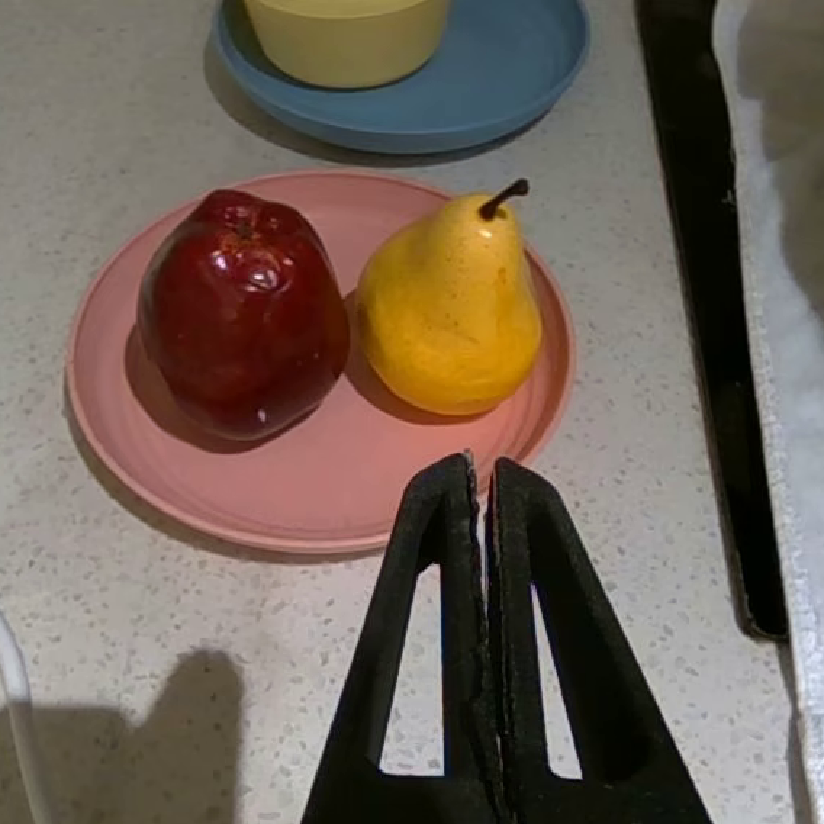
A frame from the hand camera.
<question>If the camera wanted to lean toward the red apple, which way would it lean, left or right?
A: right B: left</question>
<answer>B: left</answer>
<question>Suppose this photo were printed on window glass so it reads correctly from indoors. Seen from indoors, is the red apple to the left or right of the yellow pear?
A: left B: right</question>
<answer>A: left</answer>
